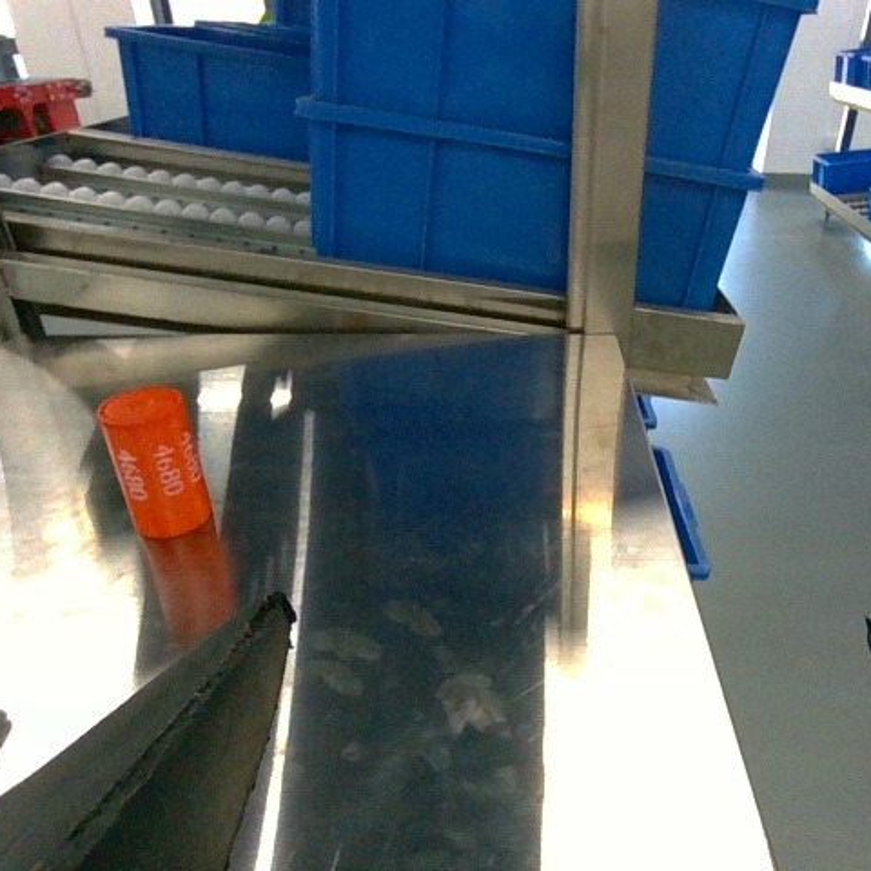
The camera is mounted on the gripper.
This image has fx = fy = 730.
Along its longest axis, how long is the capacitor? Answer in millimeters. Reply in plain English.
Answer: Tip to tip, the capacitor measures about 94 mm.
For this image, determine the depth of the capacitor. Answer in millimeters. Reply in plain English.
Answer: The capacitor sits 421 mm from the camera.
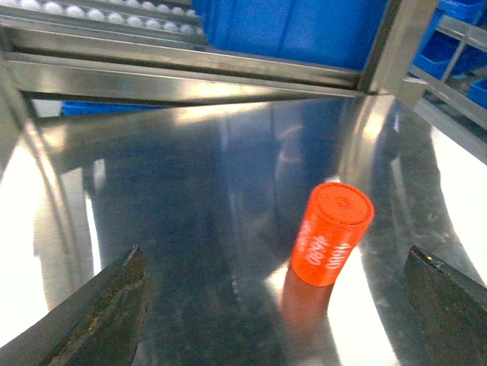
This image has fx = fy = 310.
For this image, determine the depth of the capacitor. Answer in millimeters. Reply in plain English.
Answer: The capacitor sits 224 mm from the camera.
